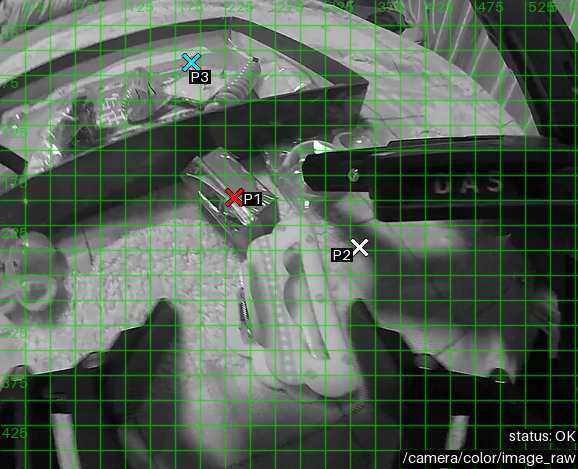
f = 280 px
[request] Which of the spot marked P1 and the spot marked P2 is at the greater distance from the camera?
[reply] The spot marked P2
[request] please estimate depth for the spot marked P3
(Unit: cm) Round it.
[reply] 24 cm
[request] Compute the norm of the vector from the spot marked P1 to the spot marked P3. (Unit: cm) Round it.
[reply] 21 cm
